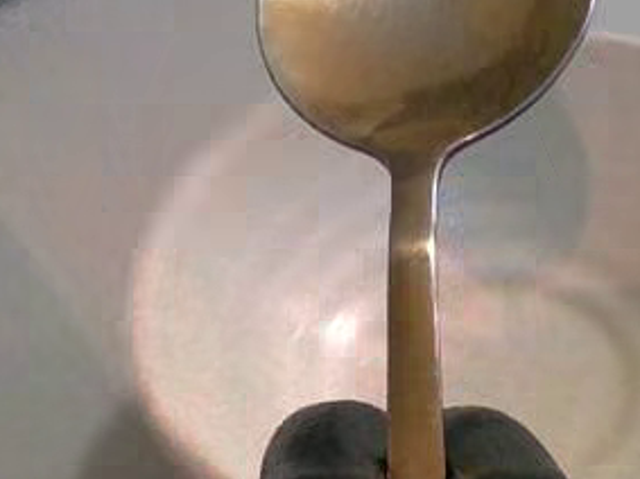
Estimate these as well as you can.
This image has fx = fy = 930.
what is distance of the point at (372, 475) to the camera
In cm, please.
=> 7.8 cm
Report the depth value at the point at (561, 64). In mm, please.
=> 122 mm
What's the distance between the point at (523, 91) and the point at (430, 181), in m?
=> 0.017 m
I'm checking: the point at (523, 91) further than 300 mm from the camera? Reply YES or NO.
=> NO
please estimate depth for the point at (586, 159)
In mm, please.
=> 235 mm
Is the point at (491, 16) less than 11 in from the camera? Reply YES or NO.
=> YES
